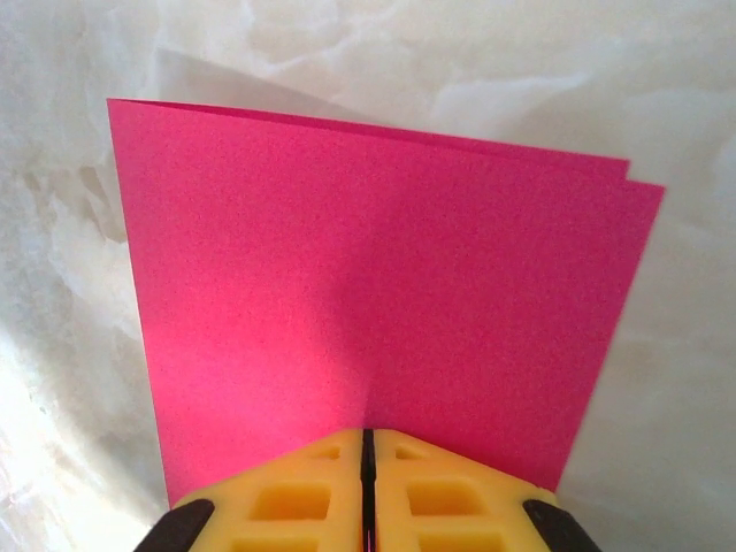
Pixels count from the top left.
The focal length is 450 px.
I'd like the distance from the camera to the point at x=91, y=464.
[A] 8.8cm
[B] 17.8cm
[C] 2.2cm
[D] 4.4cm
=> B
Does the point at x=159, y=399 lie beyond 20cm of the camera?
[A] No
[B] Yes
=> A
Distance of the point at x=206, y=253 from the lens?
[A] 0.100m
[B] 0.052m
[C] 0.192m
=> A
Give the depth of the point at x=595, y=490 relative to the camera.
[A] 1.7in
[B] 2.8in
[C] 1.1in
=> B
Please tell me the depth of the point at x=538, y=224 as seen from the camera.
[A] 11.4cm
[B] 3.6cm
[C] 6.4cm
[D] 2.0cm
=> C
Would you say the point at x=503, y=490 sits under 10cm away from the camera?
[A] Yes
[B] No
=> A
